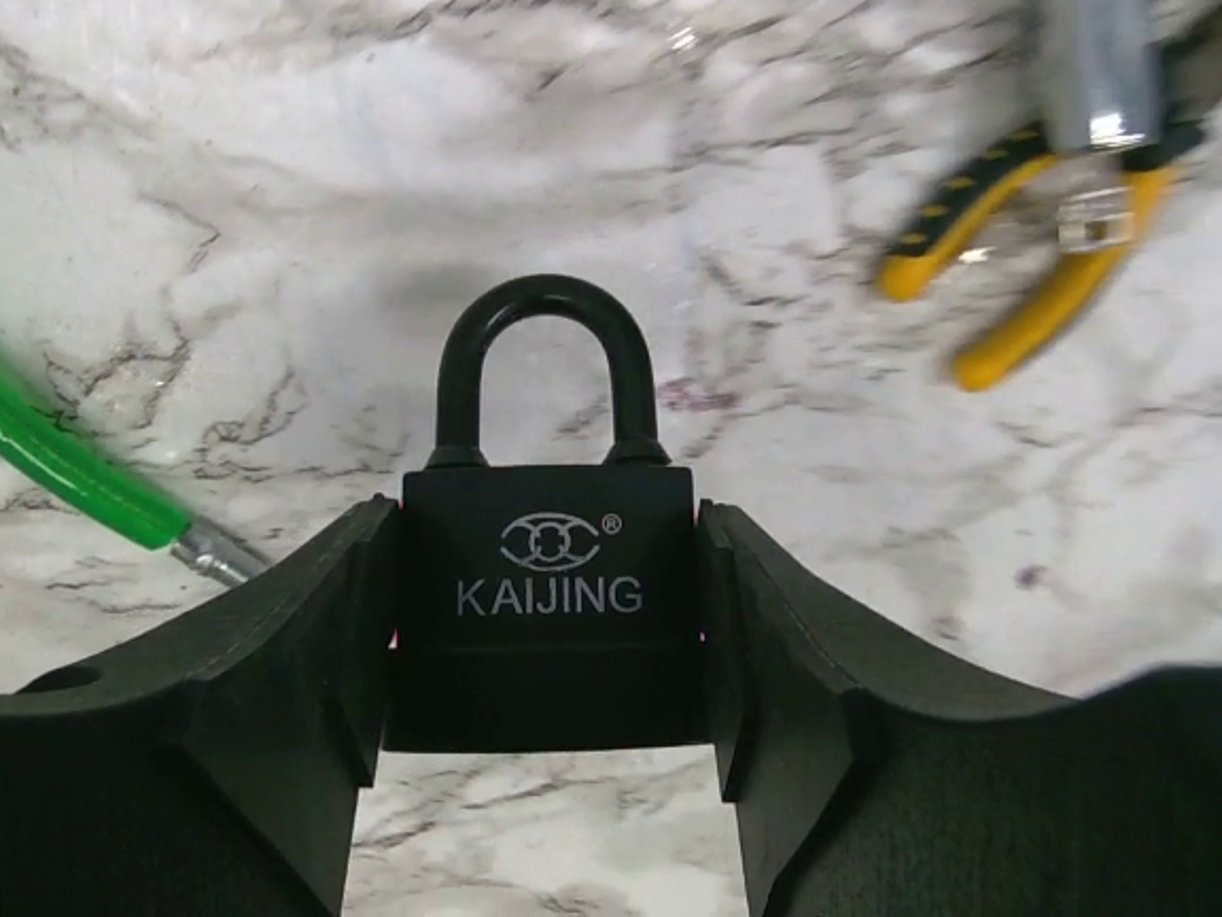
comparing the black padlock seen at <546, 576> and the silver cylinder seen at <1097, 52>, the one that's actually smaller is the silver cylinder.
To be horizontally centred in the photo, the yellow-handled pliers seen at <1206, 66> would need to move left.
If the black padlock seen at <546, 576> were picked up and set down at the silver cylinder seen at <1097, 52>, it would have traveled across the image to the right.
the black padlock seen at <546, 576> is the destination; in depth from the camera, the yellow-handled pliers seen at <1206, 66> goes closer
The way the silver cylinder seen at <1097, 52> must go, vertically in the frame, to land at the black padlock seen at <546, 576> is down.
